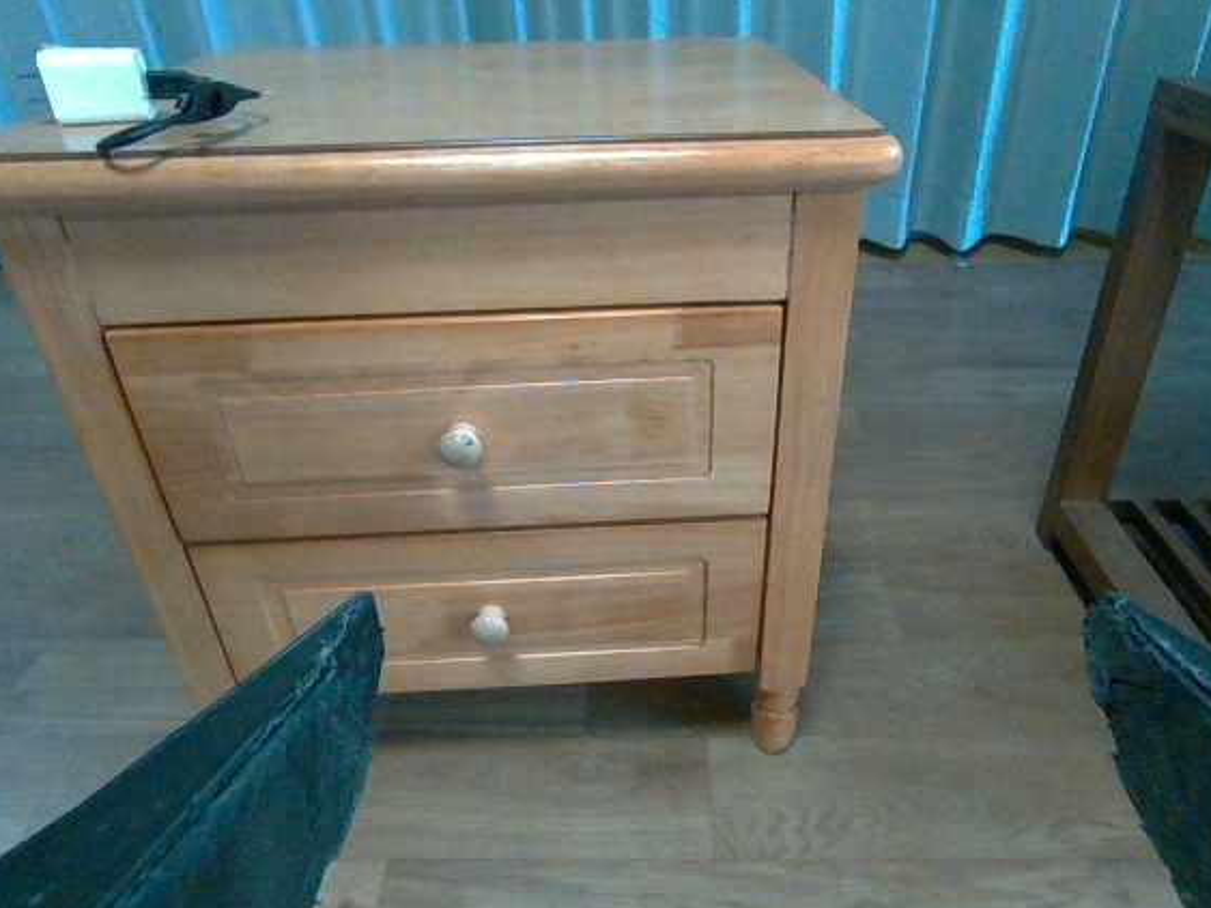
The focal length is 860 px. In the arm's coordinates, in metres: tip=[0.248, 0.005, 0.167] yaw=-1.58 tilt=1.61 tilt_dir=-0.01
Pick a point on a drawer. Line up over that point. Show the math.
Drawer: pixel (611, 416)
Going straight down, the gripper lands: below the image
Offset right in the image ≈ -0.038 m
Offset up in the image ≈ 0.374 m
Image right, in the arm's axes = (cos(yaw), sin(yaw)) = (cos(-1.58), sin(-1.58)) = (-0.009, -1.000)
Image up, in the arm's axes = (-sin(yaw), cos(yaw)) = (1.000, -0.009)
Move = offset right × image right + offset up × image up = -0.038 × (-0.009, -1.000) + 0.374 × (1.000, -0.009) = (0.374, 0.035) m
Target = tip + move = (0.248, 0.005) + (0.374, 0.035) = (0.622, 0.040) m
Distance to move = √(0.374² + 0.035²) = 0.376 m
Already lined up (within 0.02 m)? 0.376 ≥ 0.02, so no
